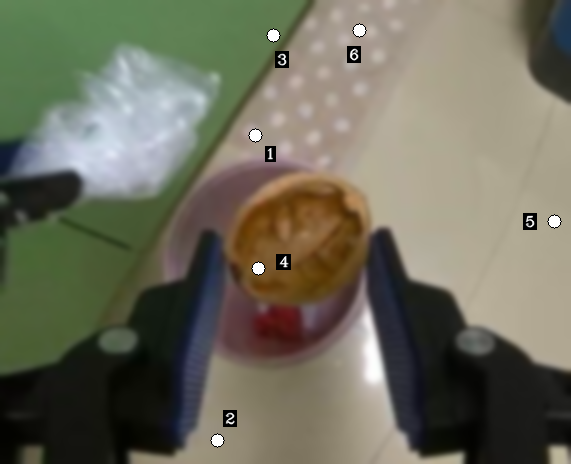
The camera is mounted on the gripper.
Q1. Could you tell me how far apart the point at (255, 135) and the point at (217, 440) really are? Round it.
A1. ~50 cm

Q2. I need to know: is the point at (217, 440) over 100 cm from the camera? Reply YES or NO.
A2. NO

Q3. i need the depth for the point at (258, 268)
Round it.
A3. ~12 cm

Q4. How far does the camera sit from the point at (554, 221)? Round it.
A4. ~75 cm

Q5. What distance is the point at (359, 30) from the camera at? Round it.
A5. ~84 cm

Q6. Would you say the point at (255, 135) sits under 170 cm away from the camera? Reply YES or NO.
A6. YES

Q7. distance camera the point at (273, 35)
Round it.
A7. ~76 cm

